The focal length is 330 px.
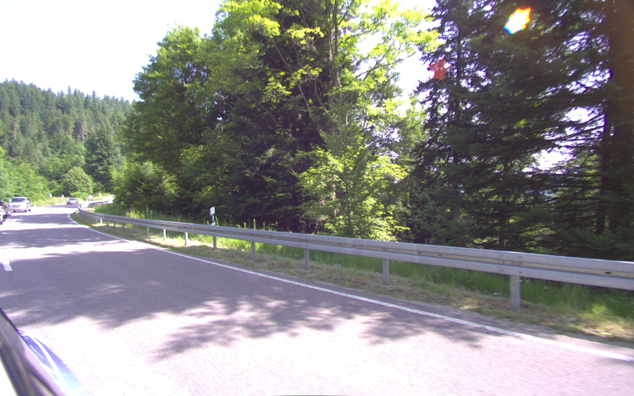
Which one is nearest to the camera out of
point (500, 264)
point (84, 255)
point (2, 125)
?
point (84, 255)

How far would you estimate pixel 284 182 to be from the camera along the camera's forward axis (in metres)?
15.0

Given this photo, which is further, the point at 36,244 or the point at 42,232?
the point at 42,232

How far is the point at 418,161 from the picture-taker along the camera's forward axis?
102 feet

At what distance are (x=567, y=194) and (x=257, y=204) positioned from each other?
471 inches

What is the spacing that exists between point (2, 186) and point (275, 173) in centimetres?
5768

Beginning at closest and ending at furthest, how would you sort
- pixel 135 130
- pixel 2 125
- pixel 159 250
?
pixel 159 250, pixel 135 130, pixel 2 125

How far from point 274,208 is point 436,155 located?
17017 millimetres

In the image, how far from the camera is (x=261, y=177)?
16.0 meters

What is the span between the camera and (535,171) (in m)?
9.73

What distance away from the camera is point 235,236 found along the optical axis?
29.6ft

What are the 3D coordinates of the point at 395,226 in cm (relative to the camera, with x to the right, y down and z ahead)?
(406, 140, 1597)

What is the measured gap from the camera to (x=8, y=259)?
29.3 feet

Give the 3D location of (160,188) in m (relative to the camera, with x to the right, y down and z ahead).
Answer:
(-17.13, -0.96, 37.28)

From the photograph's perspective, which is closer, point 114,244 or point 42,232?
point 114,244

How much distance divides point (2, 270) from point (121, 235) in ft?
27.3

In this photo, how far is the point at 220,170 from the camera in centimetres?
2473

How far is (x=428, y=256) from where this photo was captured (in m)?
31.7

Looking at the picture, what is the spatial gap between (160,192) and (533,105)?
1671 inches

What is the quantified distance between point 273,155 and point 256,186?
404cm

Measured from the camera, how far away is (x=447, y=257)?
26112mm

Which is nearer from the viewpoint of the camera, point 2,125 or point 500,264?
point 500,264

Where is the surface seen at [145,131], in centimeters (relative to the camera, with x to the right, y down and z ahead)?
(-1678, -644, 3324)
